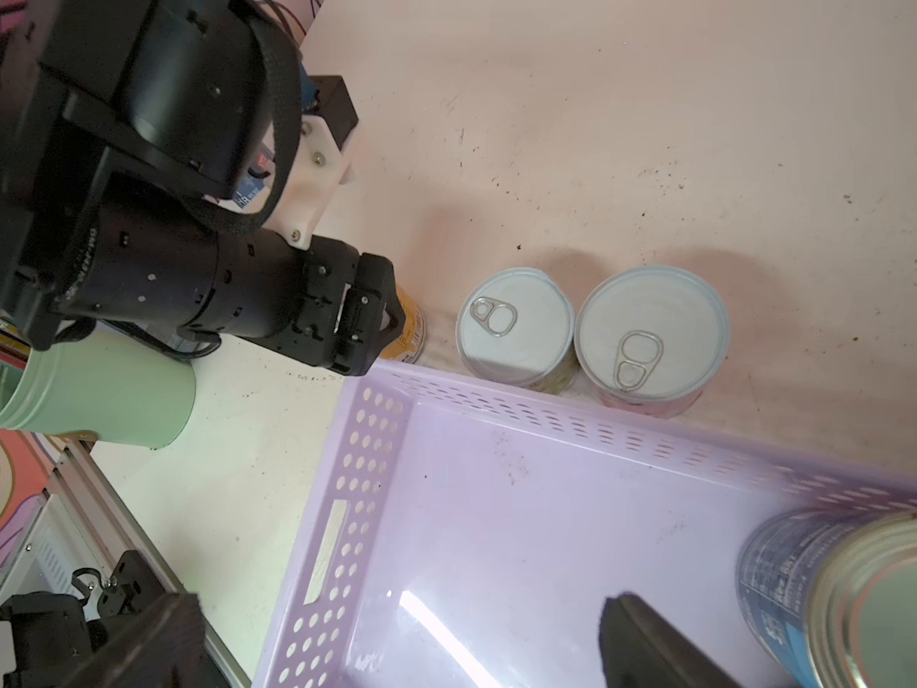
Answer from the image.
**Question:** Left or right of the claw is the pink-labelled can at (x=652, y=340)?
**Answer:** My answer: right.

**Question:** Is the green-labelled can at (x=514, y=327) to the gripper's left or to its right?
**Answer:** Confirmed: right.

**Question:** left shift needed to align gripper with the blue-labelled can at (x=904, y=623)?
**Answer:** no

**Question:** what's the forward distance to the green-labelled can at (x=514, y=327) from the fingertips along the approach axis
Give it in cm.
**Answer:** Estimated 19.8 cm.

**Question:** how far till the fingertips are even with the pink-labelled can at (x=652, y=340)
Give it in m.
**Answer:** About 0.160 m along the axis.

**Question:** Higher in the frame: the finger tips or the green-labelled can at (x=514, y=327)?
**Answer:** In the frame, the green-labelled can at (x=514, y=327) appears higher than the finger tips.

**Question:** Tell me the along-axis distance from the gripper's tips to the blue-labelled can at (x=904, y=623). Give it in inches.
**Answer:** The blue-labelled can at (x=904, y=623) is 1.1 in ahead.

